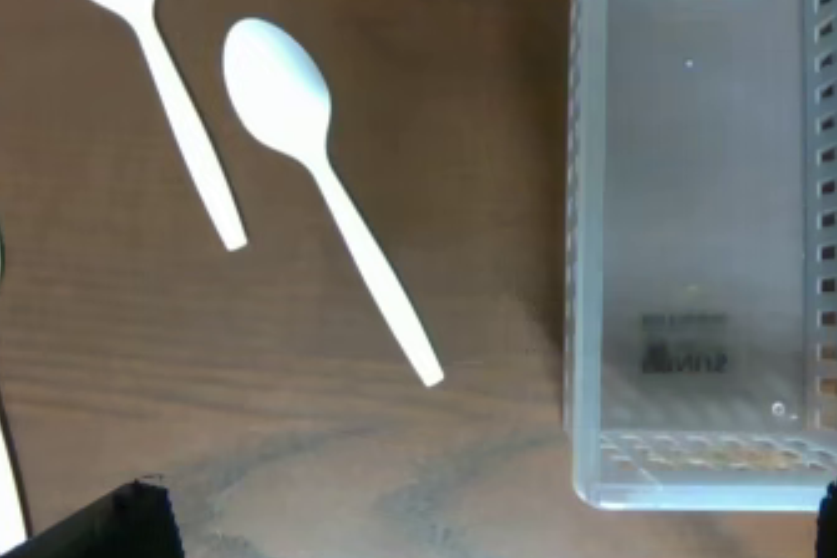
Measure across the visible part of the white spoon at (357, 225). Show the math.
Real size ≈ 16.1 cm
Edges: (236, 23), (437, 358)
Size in the image = sqrt((437 - 236)^2 + (358 - 23)^2) = 391 px
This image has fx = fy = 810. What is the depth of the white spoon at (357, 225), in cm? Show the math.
Distance = focal length * real size / size in the image = 810 * 16.1 / 391 = 33.4 cm
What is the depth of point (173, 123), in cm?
32.7
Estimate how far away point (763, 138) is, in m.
0.35
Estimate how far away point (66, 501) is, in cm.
30.9
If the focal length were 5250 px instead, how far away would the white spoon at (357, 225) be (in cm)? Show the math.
Distance = focal length * real size / size in the image = 5250 * 16.1 / 391 = 216.2 cm
